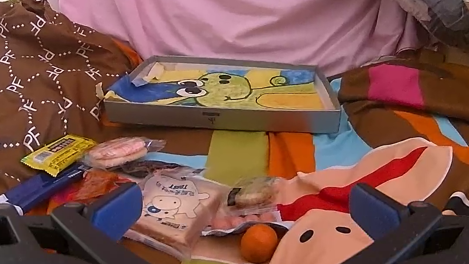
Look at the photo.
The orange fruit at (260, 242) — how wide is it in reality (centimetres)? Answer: 3.2 cm
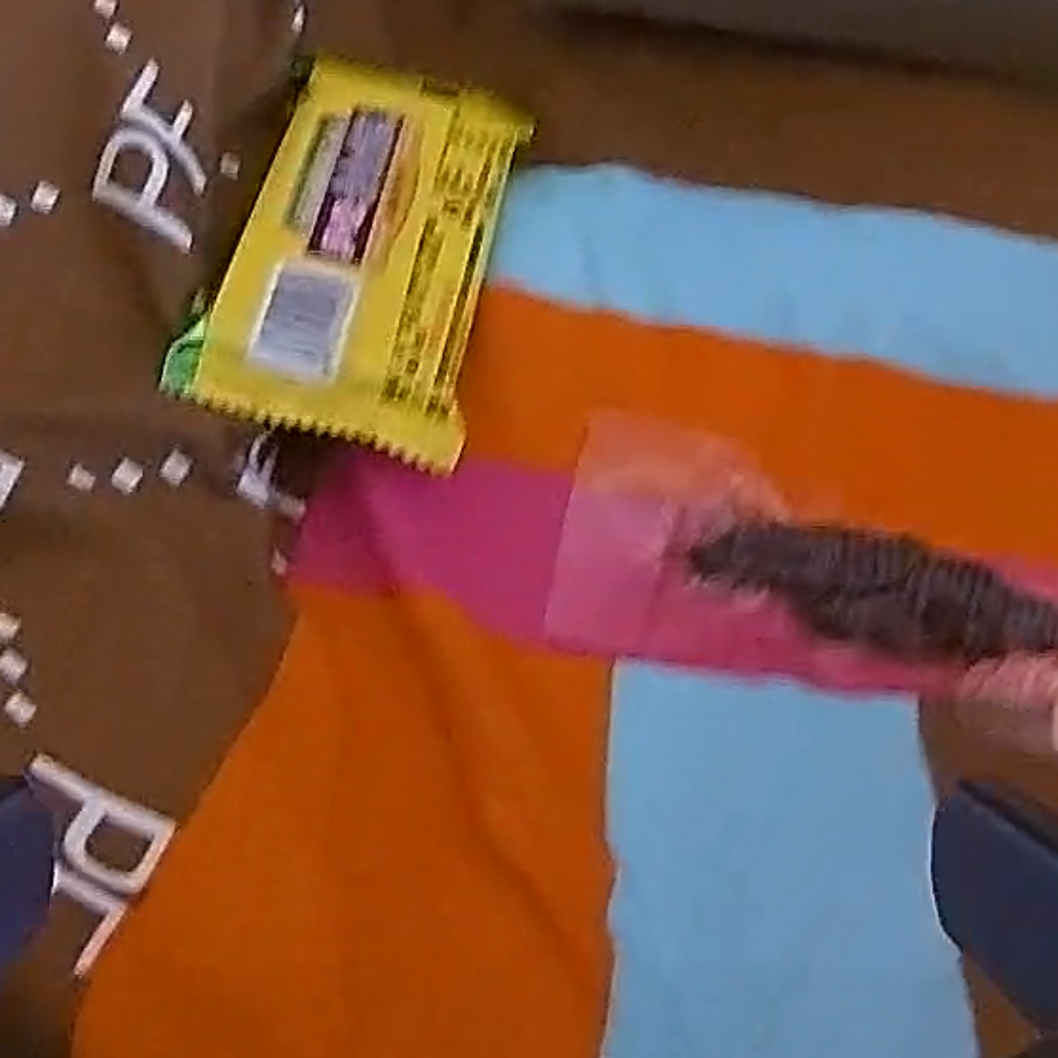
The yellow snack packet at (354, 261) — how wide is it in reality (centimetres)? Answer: 5.0 cm
